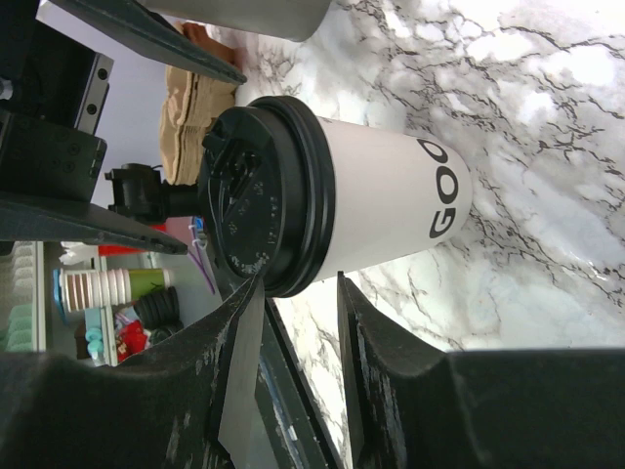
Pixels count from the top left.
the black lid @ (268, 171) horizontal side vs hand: left
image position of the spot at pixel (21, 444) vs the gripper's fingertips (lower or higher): lower
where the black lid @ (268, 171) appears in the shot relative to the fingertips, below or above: above
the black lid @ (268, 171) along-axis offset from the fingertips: 0.03 m
